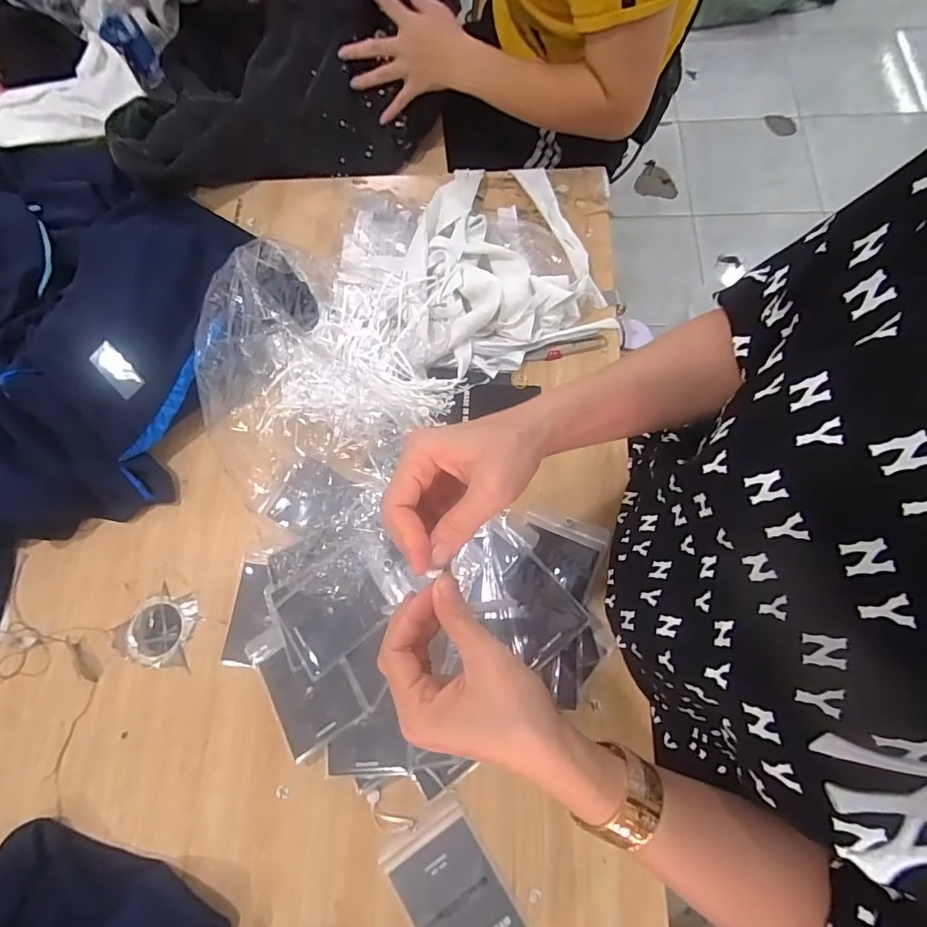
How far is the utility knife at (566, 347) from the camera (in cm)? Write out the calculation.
Opposite edges: (525, 358), (607, 339)
Physical size across the line of sight ≈ 10.0 cm
Size in pixels = √((607 - 525)² + (358 - 339)²) = 84 px
Focal length ≈ 510 px
Distance = focal length · physical size / size in pixels = 510 · 10.0 / 84 = 60.7 cm
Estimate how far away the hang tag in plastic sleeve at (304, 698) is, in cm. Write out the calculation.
Opposite edges: (375, 637), (295, 761)
Physical size across the line of sight ≈ 14.5 cm
Size in pixels = √((375 - 295)² + (761 - 637)²) = 148 px
Distance = focal length · physical size / size in pixels = 510 · 14.5 / 148 = 50.0 cm
